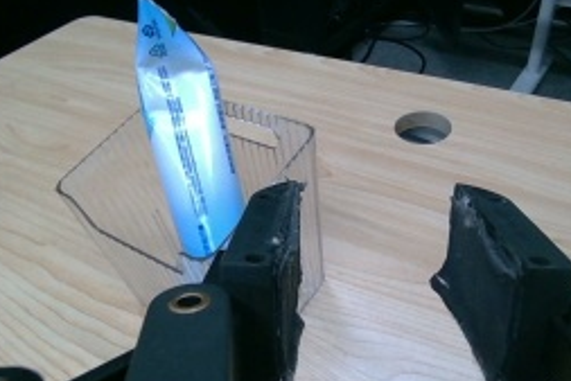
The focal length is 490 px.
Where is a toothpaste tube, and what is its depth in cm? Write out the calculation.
Pixel: (179, 89)
Edge pixels: (148, 124), (220, 108)
Span in pixels = √((220 − 148)² + (124 − 108)²) = 74 px
Actual span ≈ 4.0 cm
Distance from the camera = focal length × actual span / span in pixels = 490 × 4.0 / 74 = 26.5 cm
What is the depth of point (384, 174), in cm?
39.2
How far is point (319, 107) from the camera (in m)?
0.473
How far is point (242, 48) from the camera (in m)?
0.578
